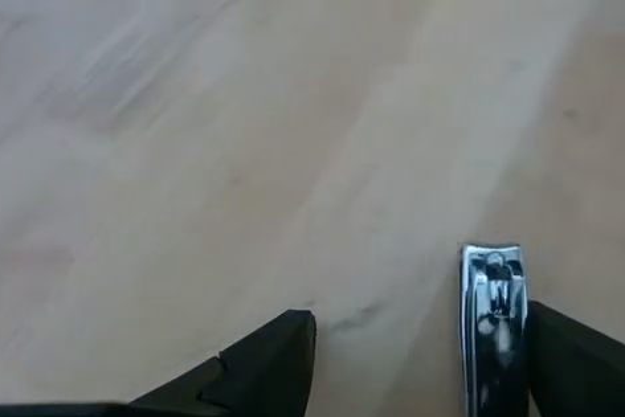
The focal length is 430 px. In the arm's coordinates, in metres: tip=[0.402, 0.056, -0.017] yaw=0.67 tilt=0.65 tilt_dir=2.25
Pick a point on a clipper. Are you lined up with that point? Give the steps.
Clipper: pixel (491, 347)
Where the gripper would land, going straight down: (415, 317)
Offset right in the image ≈ 0.017 m
Offset up in the image ≈ -0.007 m
Image right, in the arm's axes = (cos(yaw), sin(yaw)) = (cos(0.67), sin(0.67)) = (0.784, 0.621)
Image up, in the arm's axes = (-sin(yaw), cos(yaw)) = (-0.621, 0.784)
Move = offset right · image right + offset up · image up = 0.017 · (0.784, 0.621) + (-0.007) · (-0.621, 0.784) = (0.018, 0.005) m
Target = tip + move = (0.402, 0.056) + (0.018, 0.005) = (0.420, 0.061) m
Length of the move = √(0.018² + 0.005²) = 0.019 m
Lined up (within 0.02 m)? 0.019 < 0.02, so yes
